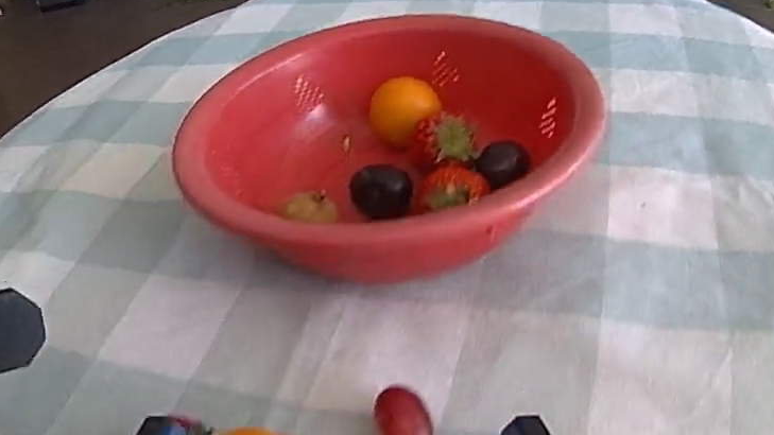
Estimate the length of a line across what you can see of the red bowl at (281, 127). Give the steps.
Physical size ≈ 18.0 cm
Edges: (176, 178), (603, 122)
Apparent size = √((603 − 176)² + (178 − 122)²) = 431 px
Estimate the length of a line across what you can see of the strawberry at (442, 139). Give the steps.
Physical size ≈ 3.3 cm
Edges: (408, 145), (475, 135)
Apparent size = √((475 − 408)² + (145 − 135)²) = 68 px
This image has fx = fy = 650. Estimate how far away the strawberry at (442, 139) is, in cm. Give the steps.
Distance from the camera = focal length × physical size / apparent size = 650 × 3.3 / 68 = 31.5 cm
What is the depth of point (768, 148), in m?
0.298
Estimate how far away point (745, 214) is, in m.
0.270
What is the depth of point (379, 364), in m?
0.256
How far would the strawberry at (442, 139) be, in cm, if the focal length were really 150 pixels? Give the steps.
Distance from the camera = focal length × physical size / apparent size = 150 × 3.3 / 68 = 7.3 cm
